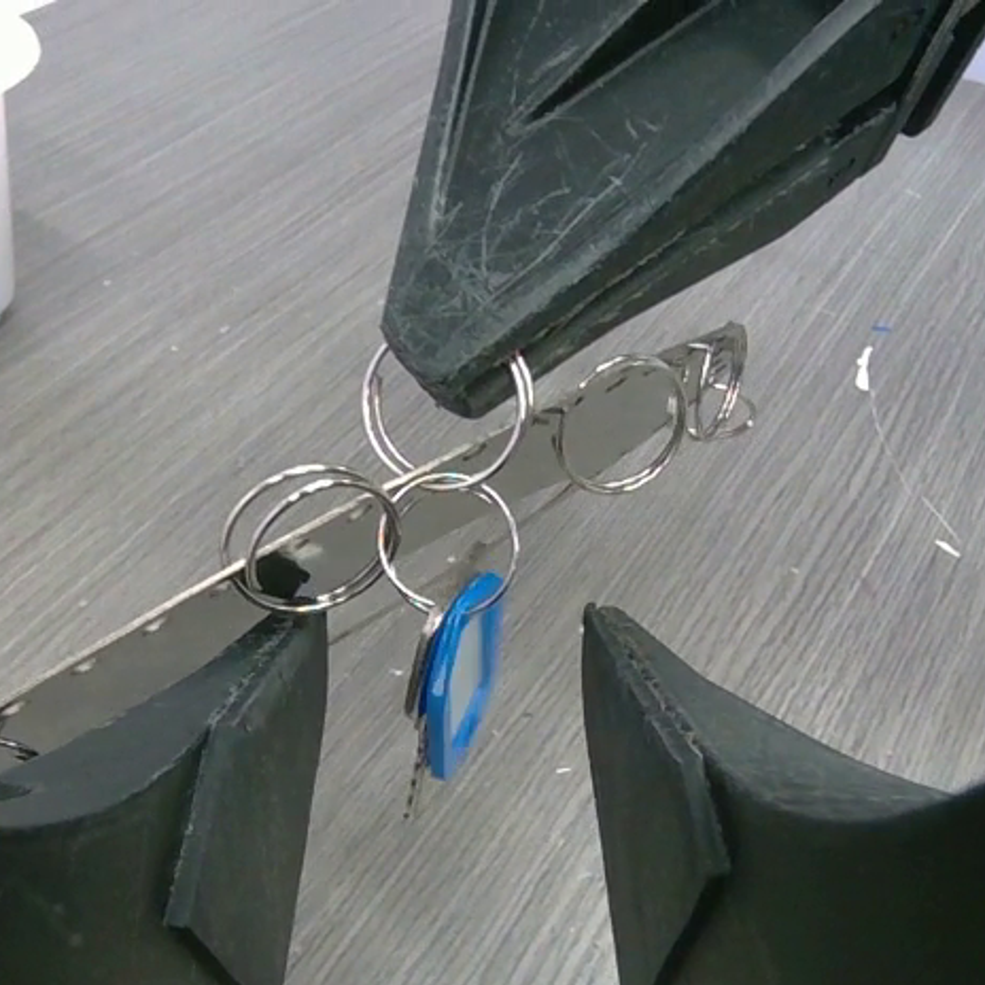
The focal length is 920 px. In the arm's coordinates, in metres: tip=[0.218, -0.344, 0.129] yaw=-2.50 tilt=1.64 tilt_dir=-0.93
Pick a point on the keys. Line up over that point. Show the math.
Keys: pixel (461, 676)
Going straight down, the gripper lands at: (453, 625)
Error right in the image ~ 0.001 m
Error up in the image ~ -0.022 m
Image right, in the arm's axes = (cos(yaw), sin(yaw)) = (cos(-2.50), sin(-2.50)) = (-0.801, -0.598)
Image up, in the arm's axes = (-sin(yaw), cos(yaw)) = (0.598, -0.801)
Move = error right * image right + error up * image up = 0.001 * (-0.801, -0.598) + (-0.022) * (0.598, -0.801) = (-0.014, 0.017) m
Target = tip + move = (0.218, -0.344) + (-0.014, 0.017) = (0.204, -0.327) m
Distance to move = sqrt((-0.014)**2 + 0.017**2) = 0.022 m
Already lined up (within 0.02 m)? 0.022 >= 0.02, so no
